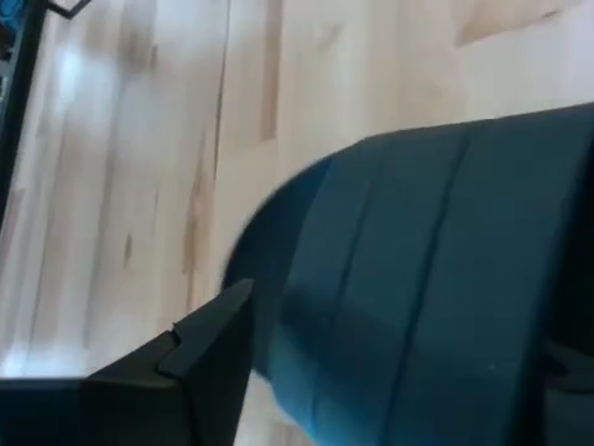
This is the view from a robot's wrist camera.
Is the spot at pixel (400, 197) farther from the camera than the spot at pixel (10, 228), or is it the other way around?
The spot at pixel (10, 228).
Please determine how far apart the spot at pixel (416, 358) and the spot at pixel (10, 228) are.
483mm.
Along the viewing direction, how far away is the spot at pixel (241, 81)?
231mm.
How far away from the viewer does the spot at pixel (416, 358) sit?
73mm.
whether the spot at pixel (545, 285) is farther from the viewer than the spot at pixel (348, 317)
No.
Find the depth of the spot at pixel (448, 382).
68mm.
